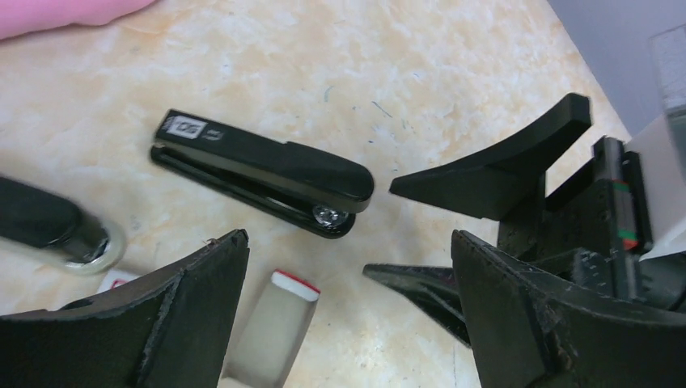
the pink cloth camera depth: 0.222 m
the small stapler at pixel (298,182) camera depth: 0.217 m
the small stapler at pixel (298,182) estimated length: 0.140 m
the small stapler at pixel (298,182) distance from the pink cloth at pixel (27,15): 0.205 m
